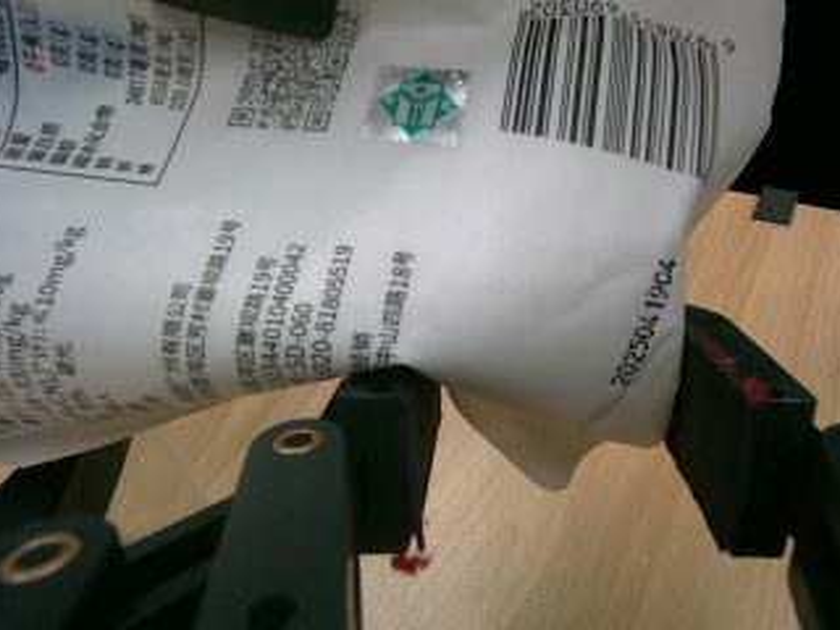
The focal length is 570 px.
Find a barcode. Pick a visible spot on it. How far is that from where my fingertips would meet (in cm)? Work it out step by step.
Where the fingertips would meet: pixel (542, 353), depth ≈ 11.4 cm
Barcode: pixel (610, 85), depth ≈ 7.0 cm
Forward = object depth - fingertip depth = 7.0 - 11.4 = -4.4 cm
Right of the fingertips ≈ 0.5 cm
Down from the fingertips ≈ -3.6 cm
Straight-line distance = sqrt(forward^2 + right^2 + down^2) = sqrt((-4.4)^2 + 0.5^2 + (-3.6)^2) = 5.7 cm
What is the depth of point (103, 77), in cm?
7.9
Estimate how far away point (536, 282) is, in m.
0.069
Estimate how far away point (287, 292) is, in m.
0.067
